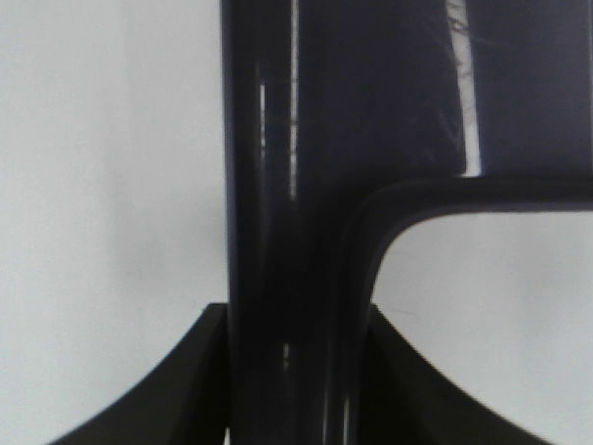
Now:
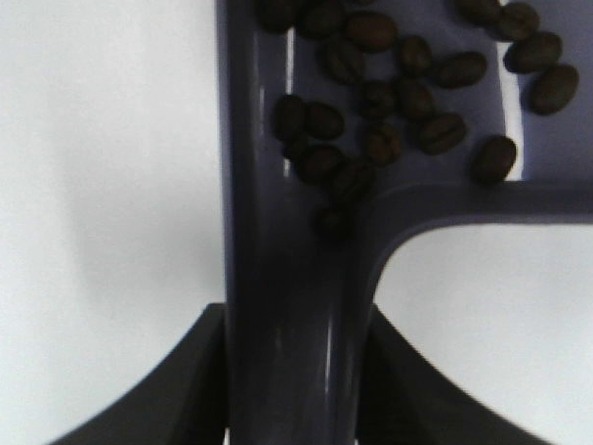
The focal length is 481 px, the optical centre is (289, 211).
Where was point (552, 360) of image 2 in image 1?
[561, 362]
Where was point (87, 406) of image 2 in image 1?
hidden
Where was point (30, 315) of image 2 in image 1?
[123, 307]
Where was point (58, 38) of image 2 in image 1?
[174, 81]
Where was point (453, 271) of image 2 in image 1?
[482, 283]
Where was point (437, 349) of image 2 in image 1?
[465, 349]
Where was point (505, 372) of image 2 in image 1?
[522, 371]
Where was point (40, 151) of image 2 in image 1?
[149, 169]
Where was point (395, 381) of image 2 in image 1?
on the gripper
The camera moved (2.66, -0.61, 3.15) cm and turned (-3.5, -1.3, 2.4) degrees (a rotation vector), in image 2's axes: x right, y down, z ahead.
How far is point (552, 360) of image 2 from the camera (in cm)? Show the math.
Same point in image 1: (561, 362)
Lens distortion: small
Without the rotation = (561, 362) rotated by (3.5, 1.3, -2.4) degrees = (576, 320)
Disparity in y = 320 - 360 = -40 px
Pixels from centre = 320 - 211 = 109 px
Depth = (focal length · move down - pixels from centre · move ahead) / disparity = (481 · (-0.61) - 109 · 3.15) / (-40) = (-293.41 - 343.35) / (-40) = -636.76 / (-40) = 15.9 cm
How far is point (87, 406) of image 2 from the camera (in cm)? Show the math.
Same point in image 1: hidden, so can't triangulate
Depth by eye ≈ 16.9 cm
